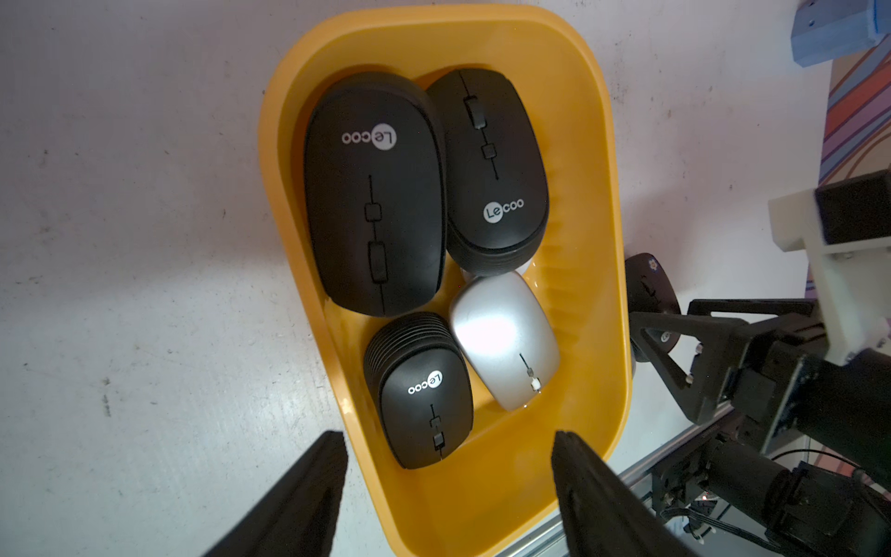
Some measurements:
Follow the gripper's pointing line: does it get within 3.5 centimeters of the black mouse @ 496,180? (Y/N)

N

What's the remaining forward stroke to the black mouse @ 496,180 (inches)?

3.4

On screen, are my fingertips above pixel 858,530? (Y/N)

Y

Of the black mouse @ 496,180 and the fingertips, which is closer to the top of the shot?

the black mouse @ 496,180

